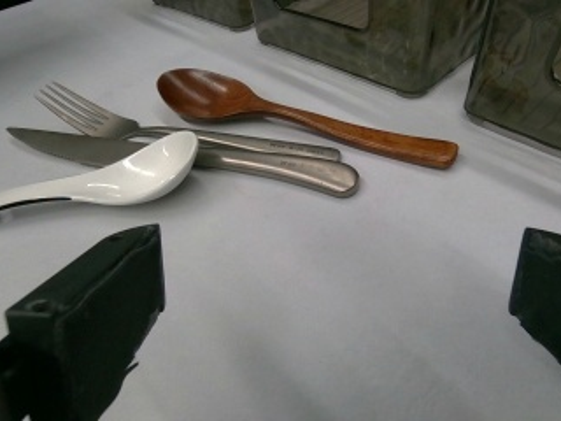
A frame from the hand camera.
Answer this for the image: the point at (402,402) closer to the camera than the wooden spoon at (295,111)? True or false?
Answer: True
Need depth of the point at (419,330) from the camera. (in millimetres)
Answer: 130 millimetres
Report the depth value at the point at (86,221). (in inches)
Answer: 7.7 inches
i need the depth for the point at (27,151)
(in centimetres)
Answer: 25.0 centimetres
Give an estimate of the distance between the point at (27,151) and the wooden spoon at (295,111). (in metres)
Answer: 0.175 metres
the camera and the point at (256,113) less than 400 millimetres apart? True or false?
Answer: True
